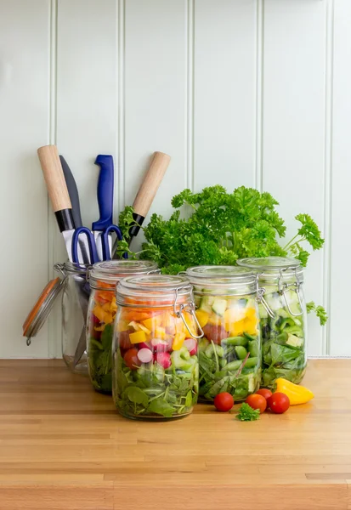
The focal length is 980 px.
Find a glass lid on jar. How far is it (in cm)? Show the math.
Location: (153, 290)
Edges: (116, 291), (191, 288)
Size in pixels = √((191 - 116)² + (291 - 288)²) = 75 px
Real size ≈ 9.3 cm
Distance = focal length · real size / size in pixels = 980 · 9.3 / 75 = 121.5 cm
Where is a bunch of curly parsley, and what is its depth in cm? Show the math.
Location: (222, 231)
Edges: (120, 226), (320, 235)
Size in pixels = √((320 - 120)² + (235 - 226)²) = 200 px
Real size ≈ 29.0 cm
Distance = focal length · real size / size in pixels = 980 · 29.0 / 200 = 142.1 cm
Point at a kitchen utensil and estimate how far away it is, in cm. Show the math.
Location: (59, 195)
Edges: (45, 145), (80, 263)
Size in pixels = √((80 - 45)² + (263 - 145)²) = 123 px
Real size ≈ 17.8 cm
Distance = focal length · real size / size in pixels = 980 · 17.8 / 123 = 141.8 cm
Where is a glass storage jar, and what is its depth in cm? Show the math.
Location: (155, 348)
Edges: (155, 276), (155, 417)
Size in pixels = 417 - 276 = 141 px
Real size ≈ 17.4 cm
Distance = focal length · real size / size in pixels = 980 · 17.4 / 141 = 120.9 cm
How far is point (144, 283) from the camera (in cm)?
122.0
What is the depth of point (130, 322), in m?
1.21
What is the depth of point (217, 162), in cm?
147.1
